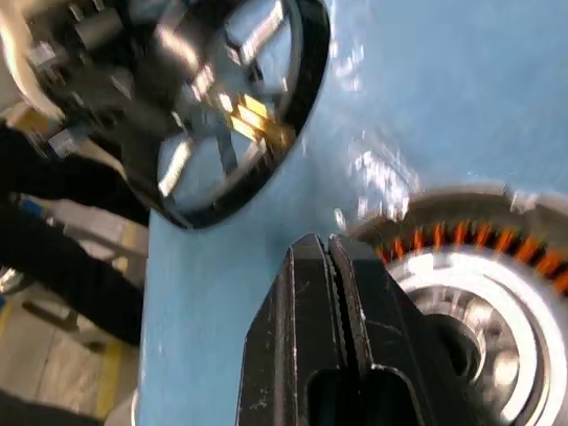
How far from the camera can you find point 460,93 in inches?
6.99

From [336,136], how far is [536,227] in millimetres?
116

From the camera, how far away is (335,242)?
3.36 inches

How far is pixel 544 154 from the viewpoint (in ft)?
0.460

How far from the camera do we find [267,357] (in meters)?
0.061

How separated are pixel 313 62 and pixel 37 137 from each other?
0.098 m

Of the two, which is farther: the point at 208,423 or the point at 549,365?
the point at 208,423

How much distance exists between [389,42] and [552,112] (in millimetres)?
104

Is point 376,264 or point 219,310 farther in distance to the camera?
point 219,310

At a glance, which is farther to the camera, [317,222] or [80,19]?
[317,222]

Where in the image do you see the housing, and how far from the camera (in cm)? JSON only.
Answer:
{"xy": [493, 303], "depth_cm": 10.1}

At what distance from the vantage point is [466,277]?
10.9 cm

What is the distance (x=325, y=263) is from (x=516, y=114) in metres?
0.122

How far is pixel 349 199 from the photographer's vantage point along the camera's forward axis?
180 mm

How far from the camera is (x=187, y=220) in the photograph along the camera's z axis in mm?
123

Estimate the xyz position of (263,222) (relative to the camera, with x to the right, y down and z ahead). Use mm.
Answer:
(-10, 5, 203)

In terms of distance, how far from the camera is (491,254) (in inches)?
4.30

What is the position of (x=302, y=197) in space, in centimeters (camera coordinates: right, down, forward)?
(0.9, -0.7, 19.8)
